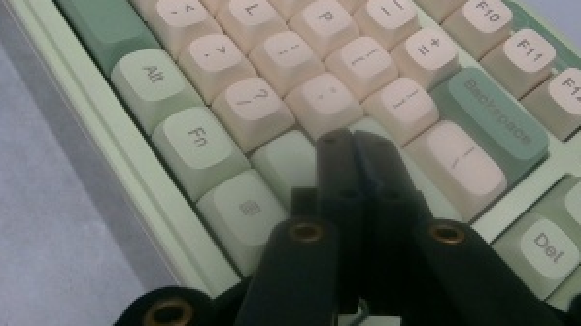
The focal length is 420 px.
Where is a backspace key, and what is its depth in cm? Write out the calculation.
Pixel: (496, 123)
Edges: (452, 76), (533, 167)
Apparent size = √((533 − 452)² + (167 − 76)²) = 122 px
Actual size ≈ 3.5 cm
Depth = focal length × actual size ÷ apparent size = 420 × 3.5 ÷ 122 = 12.0 cm
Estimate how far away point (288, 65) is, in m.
0.124
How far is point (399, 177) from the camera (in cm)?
8.2
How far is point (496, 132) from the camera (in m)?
0.122
